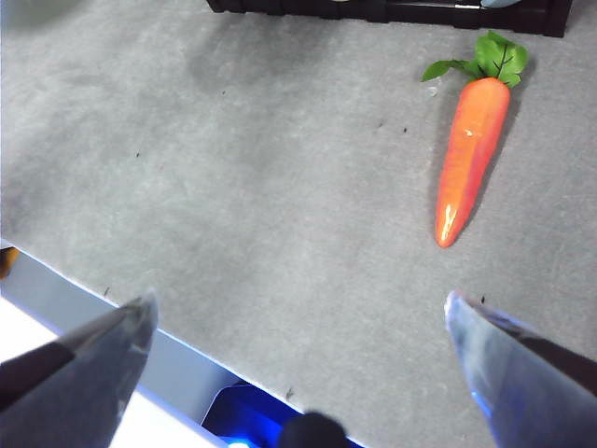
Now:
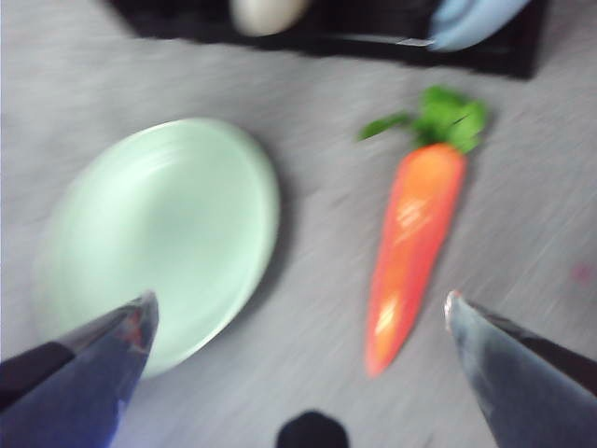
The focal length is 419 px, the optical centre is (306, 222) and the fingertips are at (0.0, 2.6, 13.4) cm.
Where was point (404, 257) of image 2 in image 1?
[464, 161]
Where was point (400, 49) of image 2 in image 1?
[452, 13]
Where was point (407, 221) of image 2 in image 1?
[466, 134]
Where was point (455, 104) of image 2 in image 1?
[504, 47]
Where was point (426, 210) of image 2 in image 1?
[482, 126]
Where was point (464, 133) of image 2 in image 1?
[510, 71]
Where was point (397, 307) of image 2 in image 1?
[459, 200]
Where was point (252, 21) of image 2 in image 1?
out of view
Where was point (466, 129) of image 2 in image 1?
[512, 67]
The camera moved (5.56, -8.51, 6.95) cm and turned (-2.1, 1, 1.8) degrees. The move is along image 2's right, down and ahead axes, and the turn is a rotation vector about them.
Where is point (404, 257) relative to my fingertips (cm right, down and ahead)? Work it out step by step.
Match in image 1: (464, 161)
Lens distortion: small
Corrected for the turn = (464, 161) rotated by (2.1, -1, -1.8) degrees = (454, 141)
Shift in y = 141 - 257 = -116 px
Pixels from centre = 141 - 222 = -81 px
Depth = (focal length * move down - pixels from centre * move ahead) / shift = (419 * (-8.51) - (-81) * 6.95) / (-116) = (-3565.69 - (-562.95)) / (-116) = -3002.74 / (-116) = 25.9 cm
Right of the camera = (x - centre x) * depth / focal length = (404 - 306) * 25.9 / 419 = 6.1 cm
Down from the camera = (y - centre y) * depth / focal length = (257 - 222) * 25.9 / 419 = 2.2 cm
From the fingertips = (right, down, depth) - fingertips = (6.1, 2.2, 25.9) - (0.0, 2.6, 13.4) = (6.1, -0.4, 12.5) cm
Is that point where the fingertips would close? no
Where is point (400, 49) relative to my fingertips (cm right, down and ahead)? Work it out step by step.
Match in image 1: (452, 13)
Lens distortion: small
Corrected for the turn = (452, 13) rotated by (2.1, -1, -1.8) degrees = (440, -10)
Shift in y = -10 - 49 = -59 px
Pixels from centre = -10 - 222 = -232 px
Depth = (focal length * move down - pixels from centre * move ahead) / shift = (419 * (-8.51) - (-232) * 6.95) / (-59) = (-3565.69 - (-1612.4)) / (-59) = -1953.29 / (-59) = 33.1 cm
Right of the camera = (x - centre x) * depth / focal length = (400 - 306) * 33.1 / 419 = 7.4 cm
Down from the camera = (y - centre y) * depth / focal length = (49 - 222) * 33.1 / 419 = -13.7 cm
From the fingertips = (right, down, depth) - fingertips = (7.4, -13.7, 33.1) - (0.0, 2.6, 13.4) = (7.4, -16.3, 19.7) cm
Is that point where the fingertips would close? no
